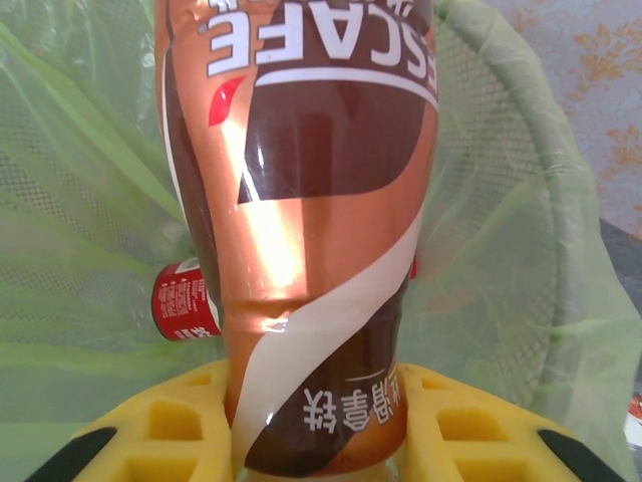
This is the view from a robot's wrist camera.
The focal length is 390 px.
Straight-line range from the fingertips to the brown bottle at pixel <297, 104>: 65 millimetres.
